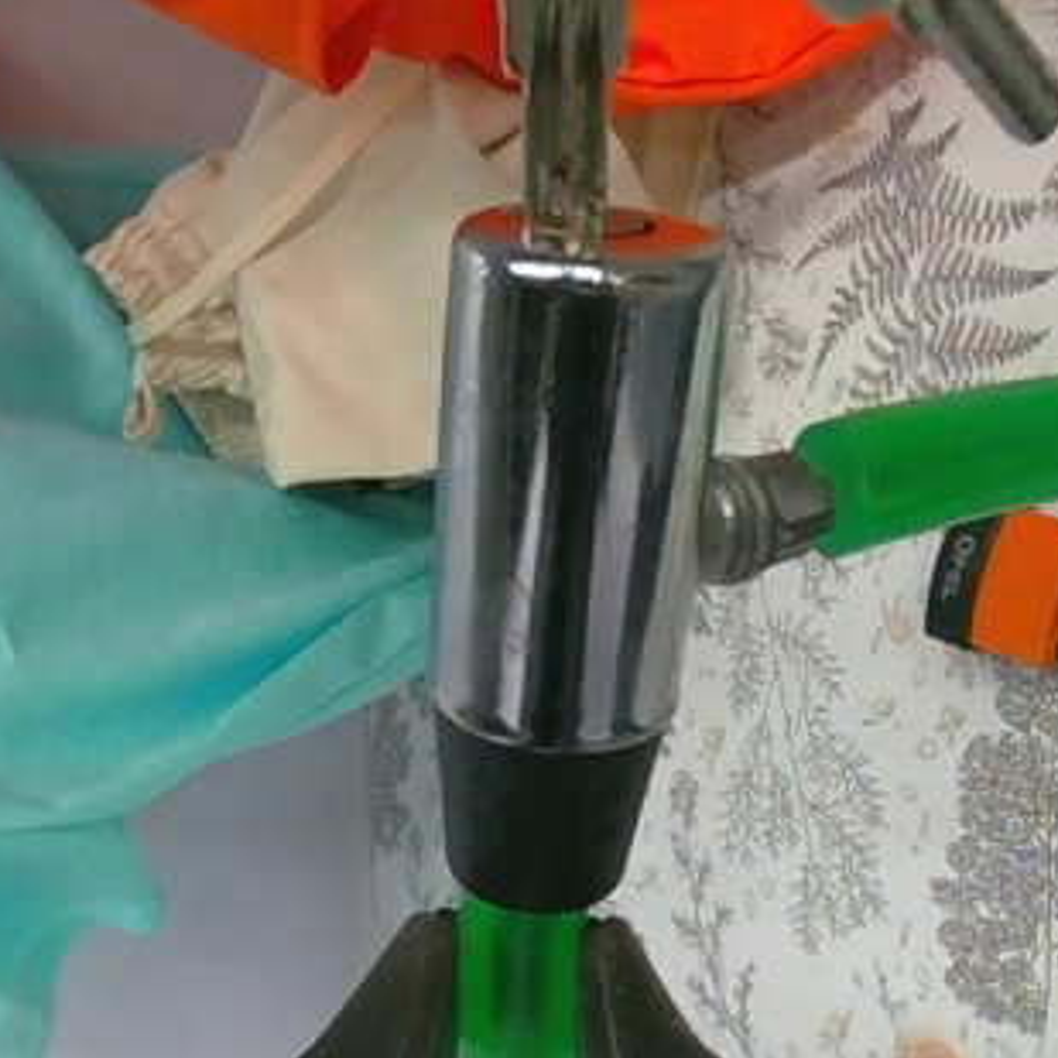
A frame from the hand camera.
If the chrome cylinder @ <580, 333> is to end up where the orange padlock is now, must it go right or left in the camera view?
right

Which would be the incorrect pick if the instruction was 'take the one on the right in this view', the orange padlock or the chrome cylinder @ <580, 333>?
the chrome cylinder

Is the claim 'the orange padlock is nearer the camera than the chrome cylinder @ <580, 333>' true?
no

Stretching a string straight from the camera to each, which of the orange padlock or the chrome cylinder @ <580, 333> needs more string?
the orange padlock

